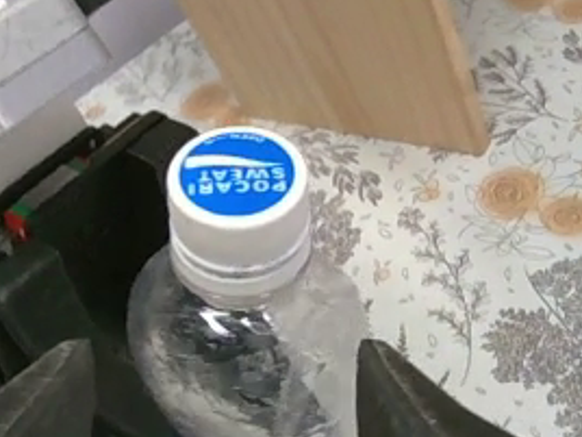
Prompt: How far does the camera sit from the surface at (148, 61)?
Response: roughly 0.780 m

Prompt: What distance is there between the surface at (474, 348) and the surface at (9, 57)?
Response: roughly 0.360 m

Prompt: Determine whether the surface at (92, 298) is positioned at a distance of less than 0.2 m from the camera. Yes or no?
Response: no

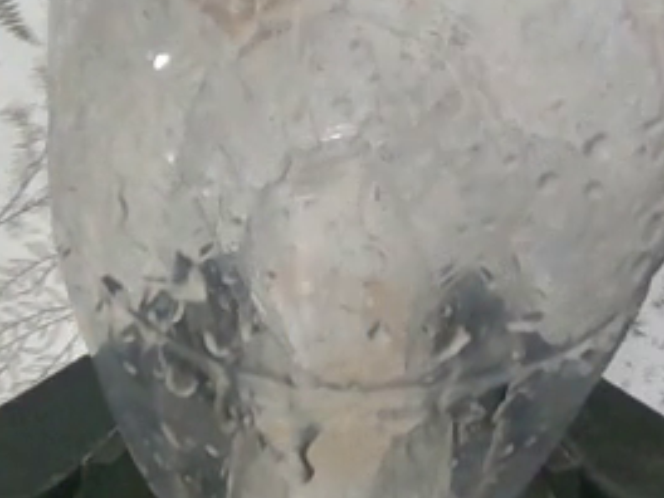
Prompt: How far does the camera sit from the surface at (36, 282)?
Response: roughly 0.325 m

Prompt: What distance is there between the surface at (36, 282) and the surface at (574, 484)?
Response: roughly 0.276 m

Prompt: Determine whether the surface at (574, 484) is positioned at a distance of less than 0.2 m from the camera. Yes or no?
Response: yes

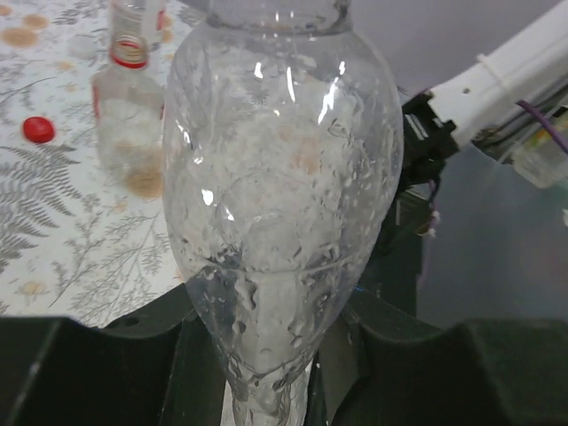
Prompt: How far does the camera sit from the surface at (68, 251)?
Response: roughly 0.326 m

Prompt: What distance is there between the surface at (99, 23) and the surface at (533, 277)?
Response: roughly 0.762 m

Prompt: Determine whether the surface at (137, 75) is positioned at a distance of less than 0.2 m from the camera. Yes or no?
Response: no

